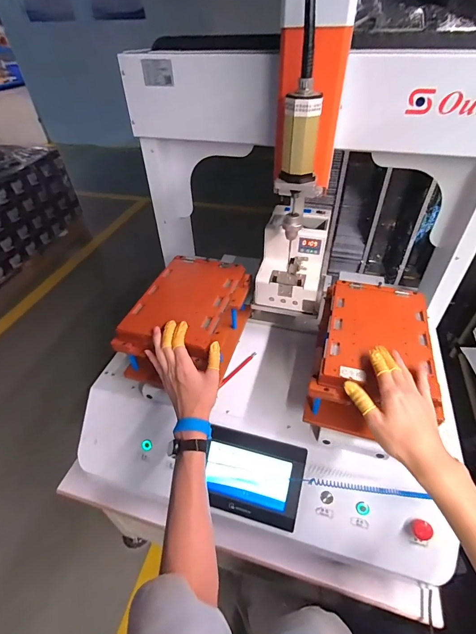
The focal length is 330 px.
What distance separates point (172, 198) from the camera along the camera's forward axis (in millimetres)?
792

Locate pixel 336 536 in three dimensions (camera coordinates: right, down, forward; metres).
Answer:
(0.167, 0.376, 0.561)

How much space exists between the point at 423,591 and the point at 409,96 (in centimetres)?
82.4

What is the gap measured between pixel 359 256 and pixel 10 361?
199.5cm

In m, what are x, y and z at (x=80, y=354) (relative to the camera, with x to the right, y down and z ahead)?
(-1.098, 0.263, 2.298)

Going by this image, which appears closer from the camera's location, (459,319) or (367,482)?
(367,482)

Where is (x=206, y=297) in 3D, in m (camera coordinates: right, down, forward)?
(-0.061, -0.036, 0.633)

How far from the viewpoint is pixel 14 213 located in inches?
70.14

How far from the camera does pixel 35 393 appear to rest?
1.98 m

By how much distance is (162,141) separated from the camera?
0.69 metres

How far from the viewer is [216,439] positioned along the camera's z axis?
607mm

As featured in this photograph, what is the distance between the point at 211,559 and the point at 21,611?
1.15m

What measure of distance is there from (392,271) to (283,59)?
1.19 meters

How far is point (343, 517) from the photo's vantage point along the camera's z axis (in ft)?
1.85

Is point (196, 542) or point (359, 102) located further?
point (359, 102)

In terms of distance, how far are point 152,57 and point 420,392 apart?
2.296 ft

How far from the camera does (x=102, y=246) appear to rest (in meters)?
2.40

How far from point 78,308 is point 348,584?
227.5cm

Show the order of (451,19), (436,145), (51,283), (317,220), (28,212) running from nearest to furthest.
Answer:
(436,145) < (317,220) < (451,19) < (28,212) < (51,283)

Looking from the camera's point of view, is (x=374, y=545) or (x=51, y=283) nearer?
(x=374, y=545)

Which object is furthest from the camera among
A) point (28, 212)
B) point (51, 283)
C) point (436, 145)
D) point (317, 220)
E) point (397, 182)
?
point (51, 283)

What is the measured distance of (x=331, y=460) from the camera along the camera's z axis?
0.58 meters

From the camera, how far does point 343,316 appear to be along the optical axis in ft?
1.93
